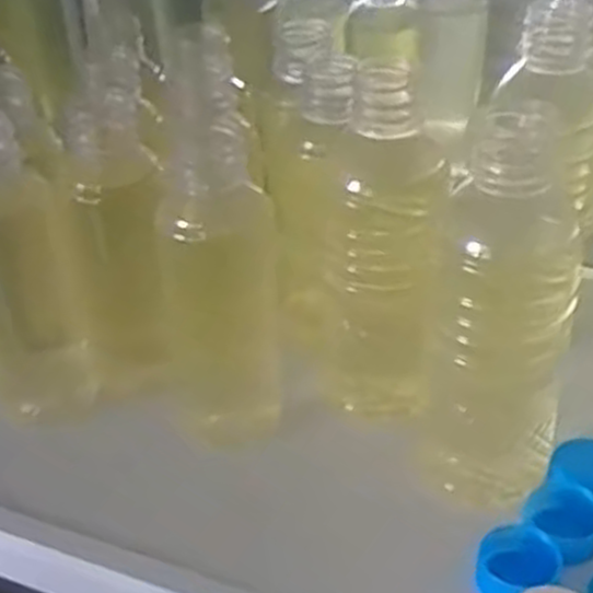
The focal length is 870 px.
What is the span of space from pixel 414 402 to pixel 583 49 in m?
0.177

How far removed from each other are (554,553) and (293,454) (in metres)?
0.131

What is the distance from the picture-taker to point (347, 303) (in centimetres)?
40.3

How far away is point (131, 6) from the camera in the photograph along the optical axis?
551 mm

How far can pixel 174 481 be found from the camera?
0.393 meters

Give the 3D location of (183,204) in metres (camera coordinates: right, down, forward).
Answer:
(-0.048, -0.039, 0.374)

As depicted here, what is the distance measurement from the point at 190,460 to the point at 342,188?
14.2cm

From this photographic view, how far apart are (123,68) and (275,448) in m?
0.193

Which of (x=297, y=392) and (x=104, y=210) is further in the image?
(x=297, y=392)

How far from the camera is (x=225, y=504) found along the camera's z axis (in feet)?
1.334

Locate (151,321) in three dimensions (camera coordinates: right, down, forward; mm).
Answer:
(-73, 13, 437)

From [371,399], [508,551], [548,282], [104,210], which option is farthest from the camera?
[371,399]

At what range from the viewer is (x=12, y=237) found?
0.377 m

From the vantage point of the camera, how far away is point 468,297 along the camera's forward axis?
33.7 cm

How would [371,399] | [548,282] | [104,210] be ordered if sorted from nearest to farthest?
[548,282]
[104,210]
[371,399]

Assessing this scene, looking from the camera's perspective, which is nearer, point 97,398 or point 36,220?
point 36,220

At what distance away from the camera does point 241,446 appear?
41.4cm

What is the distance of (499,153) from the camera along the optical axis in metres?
0.315

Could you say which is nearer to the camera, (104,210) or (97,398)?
(104,210)

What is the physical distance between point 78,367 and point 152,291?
2.16 inches

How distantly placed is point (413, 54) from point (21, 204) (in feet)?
0.981

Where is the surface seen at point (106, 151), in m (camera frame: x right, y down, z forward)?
(-0.083, -0.063, 0.385)

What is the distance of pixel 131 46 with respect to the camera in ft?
1.511
